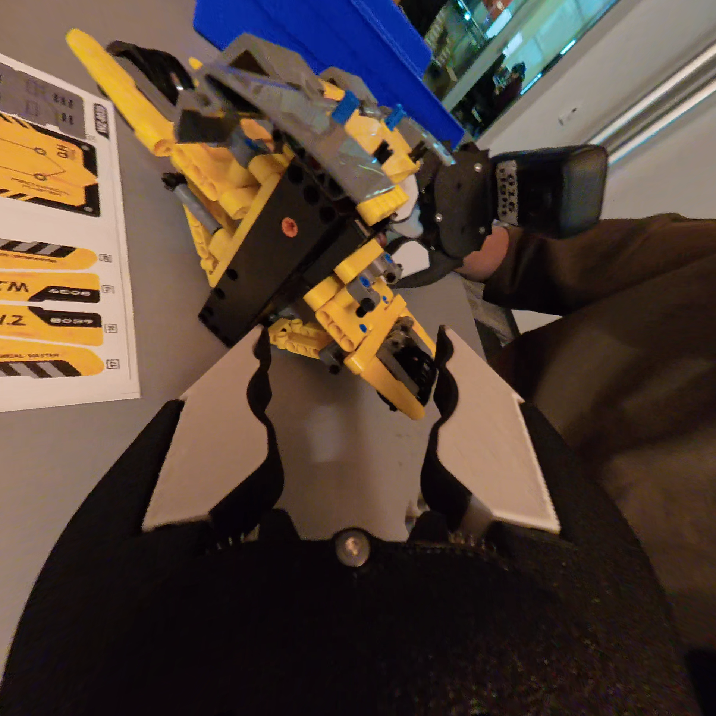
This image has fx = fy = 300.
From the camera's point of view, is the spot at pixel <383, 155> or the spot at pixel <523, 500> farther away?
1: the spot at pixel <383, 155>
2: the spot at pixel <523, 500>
1
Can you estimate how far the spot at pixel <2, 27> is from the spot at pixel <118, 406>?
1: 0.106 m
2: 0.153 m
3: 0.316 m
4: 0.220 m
4
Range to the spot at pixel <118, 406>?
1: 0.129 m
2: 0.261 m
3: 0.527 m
1
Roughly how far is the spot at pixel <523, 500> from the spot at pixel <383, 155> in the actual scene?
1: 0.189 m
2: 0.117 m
2
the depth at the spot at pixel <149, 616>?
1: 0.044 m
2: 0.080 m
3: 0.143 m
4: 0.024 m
1
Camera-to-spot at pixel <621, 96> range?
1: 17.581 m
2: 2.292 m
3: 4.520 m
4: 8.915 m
2
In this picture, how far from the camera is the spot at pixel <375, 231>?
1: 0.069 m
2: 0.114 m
2
